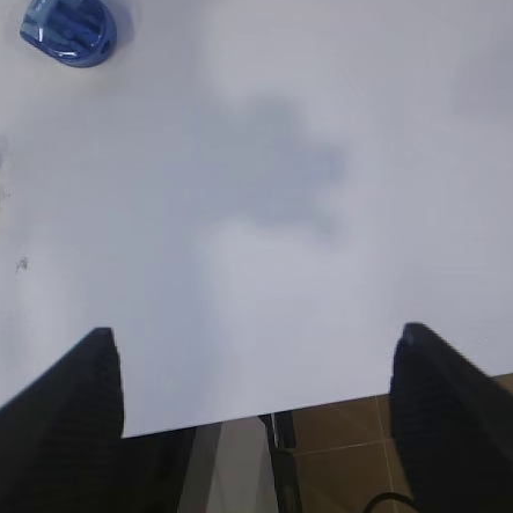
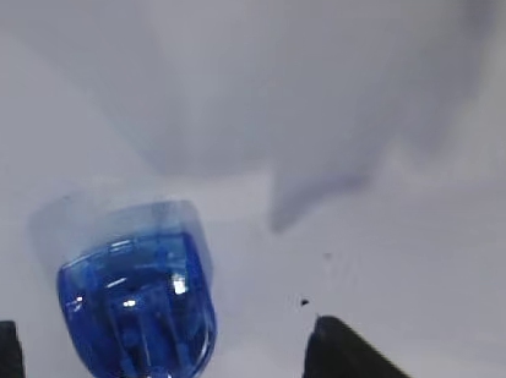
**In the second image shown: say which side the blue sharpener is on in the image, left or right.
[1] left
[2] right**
1

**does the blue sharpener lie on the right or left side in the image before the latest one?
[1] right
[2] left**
2

